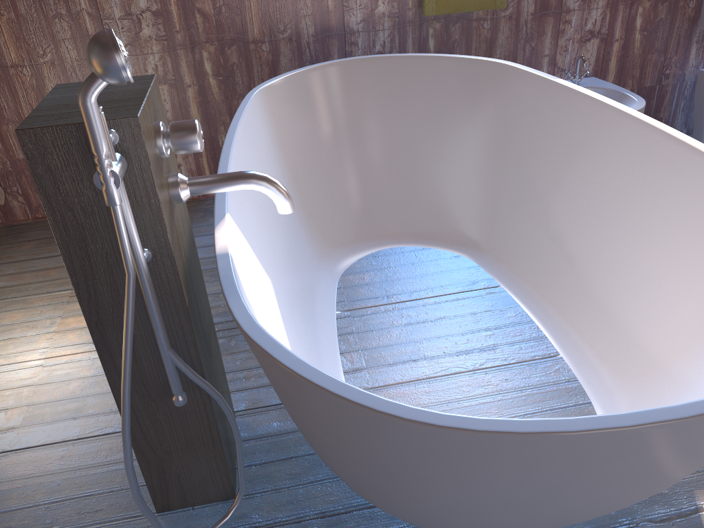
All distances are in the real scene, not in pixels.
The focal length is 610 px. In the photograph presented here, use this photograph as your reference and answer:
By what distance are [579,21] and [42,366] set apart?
2.65 m

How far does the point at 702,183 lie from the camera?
145 cm

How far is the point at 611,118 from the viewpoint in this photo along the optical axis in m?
1.77

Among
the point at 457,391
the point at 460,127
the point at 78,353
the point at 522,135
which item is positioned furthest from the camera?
the point at 460,127

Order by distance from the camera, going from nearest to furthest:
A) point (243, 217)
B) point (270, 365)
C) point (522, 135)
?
point (270, 365)
point (243, 217)
point (522, 135)

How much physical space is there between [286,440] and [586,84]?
2210 mm

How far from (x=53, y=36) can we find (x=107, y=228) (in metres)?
1.86

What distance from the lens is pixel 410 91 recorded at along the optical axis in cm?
243

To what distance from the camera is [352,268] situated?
2322 mm

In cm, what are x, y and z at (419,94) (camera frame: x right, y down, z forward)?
(27, -67, 242)

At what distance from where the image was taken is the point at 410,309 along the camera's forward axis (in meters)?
2.08

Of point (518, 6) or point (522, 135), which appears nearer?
point (522, 135)

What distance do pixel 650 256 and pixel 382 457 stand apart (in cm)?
105

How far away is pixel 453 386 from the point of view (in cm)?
176

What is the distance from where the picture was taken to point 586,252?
1.86 metres

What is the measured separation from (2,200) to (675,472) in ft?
9.25

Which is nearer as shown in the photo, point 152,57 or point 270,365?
point 270,365

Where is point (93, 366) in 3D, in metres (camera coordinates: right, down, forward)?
(-0.82, 0.32, 1.93)

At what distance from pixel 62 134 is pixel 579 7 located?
2540 millimetres

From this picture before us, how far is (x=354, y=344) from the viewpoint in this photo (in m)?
1.94

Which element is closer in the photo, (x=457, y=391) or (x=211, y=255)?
(x=457, y=391)

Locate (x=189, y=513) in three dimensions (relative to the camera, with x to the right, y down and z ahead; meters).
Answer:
(-0.39, 0.59, 1.45)

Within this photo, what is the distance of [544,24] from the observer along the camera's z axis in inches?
110
